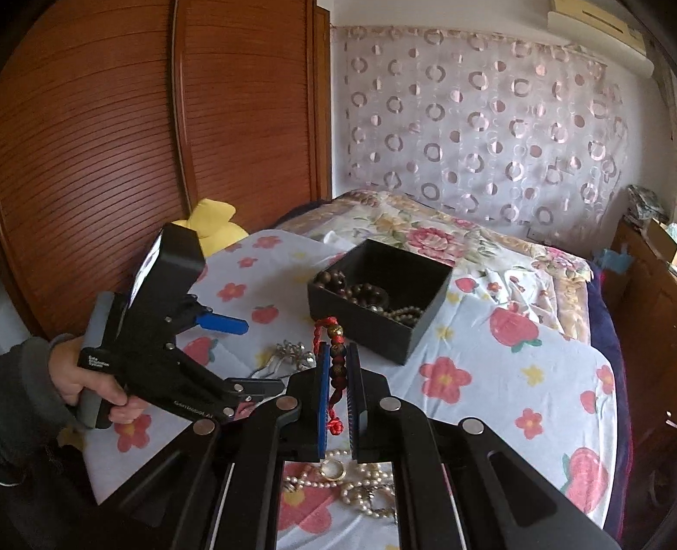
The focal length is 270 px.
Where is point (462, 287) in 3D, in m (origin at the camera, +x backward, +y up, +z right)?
(-0.797, -0.038, 0.402)

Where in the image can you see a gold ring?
(332,469)

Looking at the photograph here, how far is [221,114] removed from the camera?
2.572ft

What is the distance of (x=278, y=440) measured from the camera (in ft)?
0.210

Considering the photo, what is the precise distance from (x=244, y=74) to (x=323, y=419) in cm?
114.1

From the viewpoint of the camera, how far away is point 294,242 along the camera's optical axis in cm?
49.4

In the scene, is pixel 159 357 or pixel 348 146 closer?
pixel 159 357

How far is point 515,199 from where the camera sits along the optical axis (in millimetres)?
1592

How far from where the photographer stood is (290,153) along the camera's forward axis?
116.6 centimetres

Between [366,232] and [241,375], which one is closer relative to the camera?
[241,375]

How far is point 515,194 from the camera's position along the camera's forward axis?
5.177 ft

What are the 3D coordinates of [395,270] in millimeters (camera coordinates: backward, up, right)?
(-353, 7, 77)

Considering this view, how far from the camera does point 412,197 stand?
2.069 meters

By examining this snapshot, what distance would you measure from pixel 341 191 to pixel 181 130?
1.850 meters

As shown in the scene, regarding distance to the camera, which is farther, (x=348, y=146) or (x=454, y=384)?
(x=348, y=146)

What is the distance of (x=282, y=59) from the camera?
34.61 inches

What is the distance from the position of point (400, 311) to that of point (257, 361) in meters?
0.176

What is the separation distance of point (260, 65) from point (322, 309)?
107.6 centimetres
